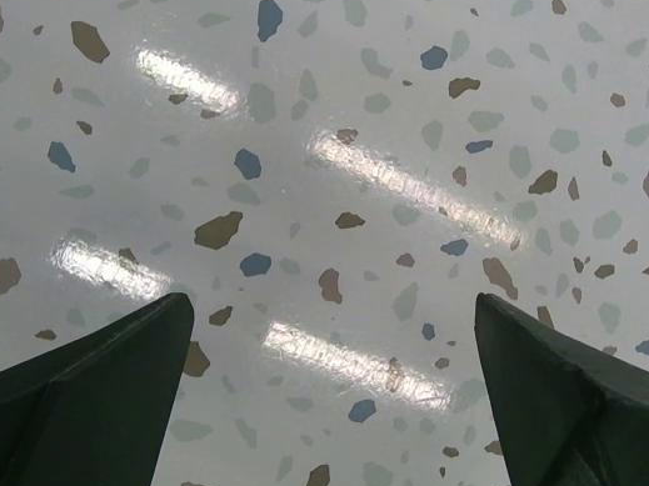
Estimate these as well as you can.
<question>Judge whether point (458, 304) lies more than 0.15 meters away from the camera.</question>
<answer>yes</answer>
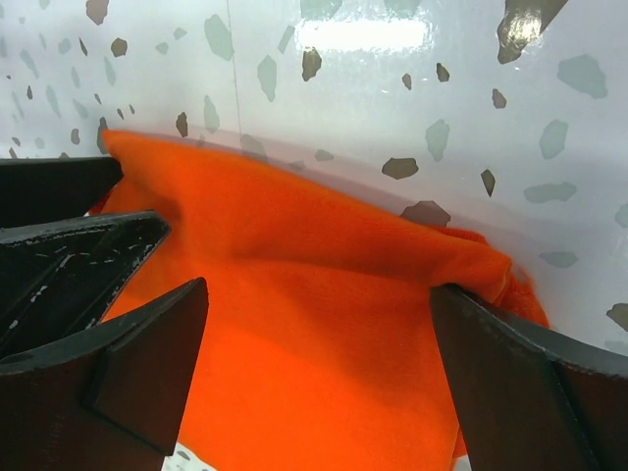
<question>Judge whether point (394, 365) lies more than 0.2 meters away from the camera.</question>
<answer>no</answer>
